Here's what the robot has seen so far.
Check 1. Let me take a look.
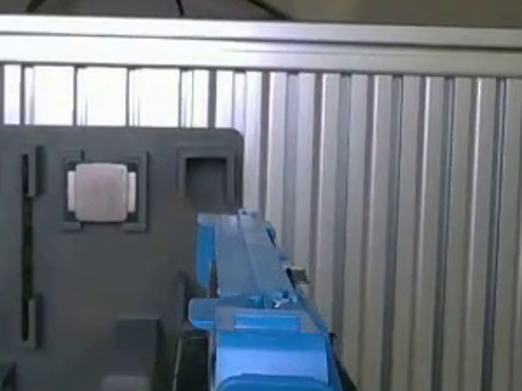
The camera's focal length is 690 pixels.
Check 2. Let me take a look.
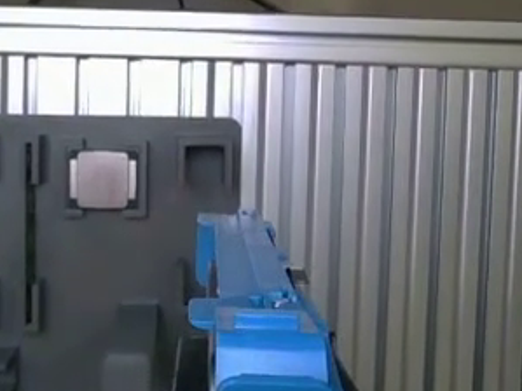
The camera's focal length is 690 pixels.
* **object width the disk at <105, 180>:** 5.1 cm.
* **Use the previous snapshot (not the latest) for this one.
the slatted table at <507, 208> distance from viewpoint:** 53.0 cm.
